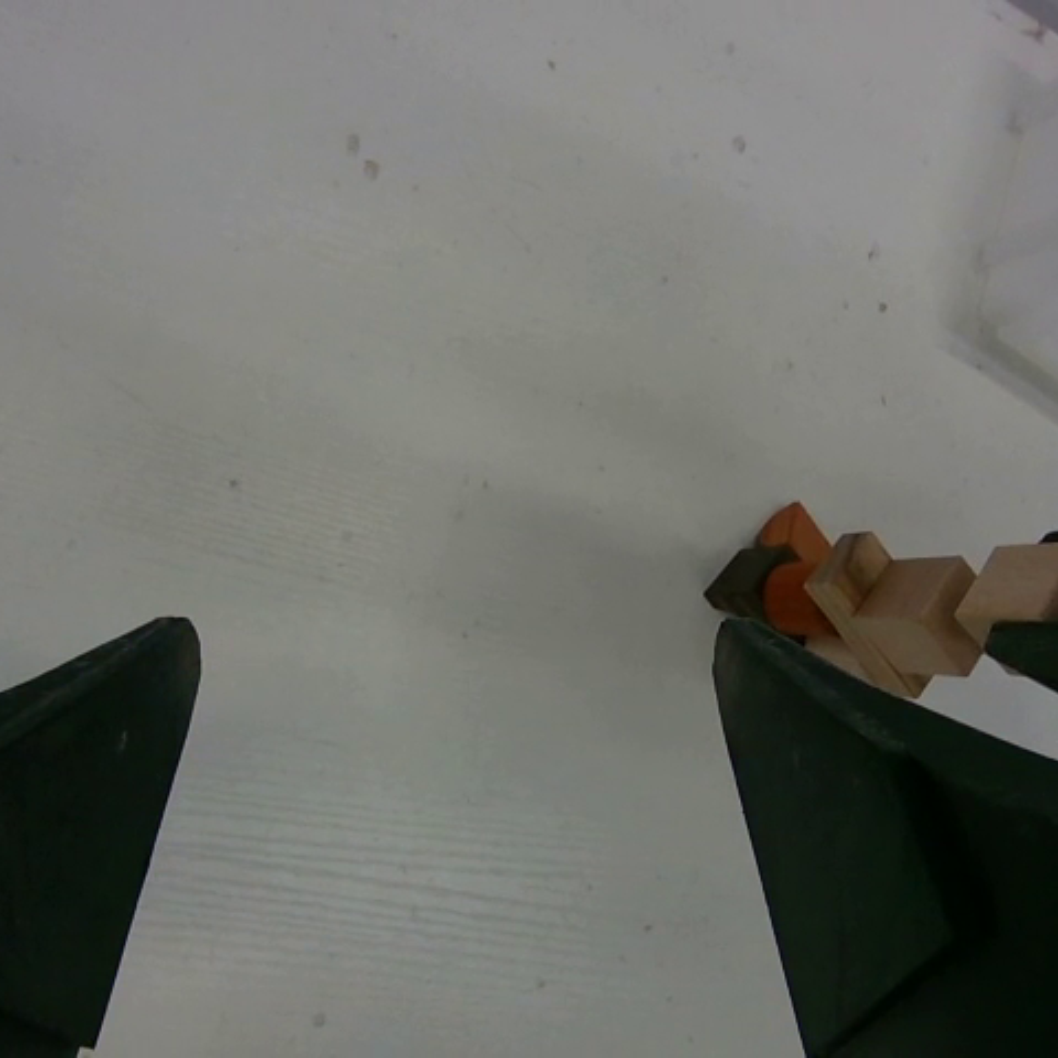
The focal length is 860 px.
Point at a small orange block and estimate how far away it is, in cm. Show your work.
Position in the image: (792, 611)
Endpoints: (784, 564), (805, 636)
Size in pixels = √((805 − 784)² + (636 − 564)²) = 75 px
Physical size ≈ 3.0 cm
Distance from the camera = focal length × physical size ÷ size in pixels = 860 × 3.0 ÷ 75 = 34.4 cm
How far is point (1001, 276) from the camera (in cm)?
44.4
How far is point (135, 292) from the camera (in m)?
0.292
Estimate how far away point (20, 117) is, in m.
0.282
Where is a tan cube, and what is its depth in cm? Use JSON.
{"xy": [1032, 583], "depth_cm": 27.0}
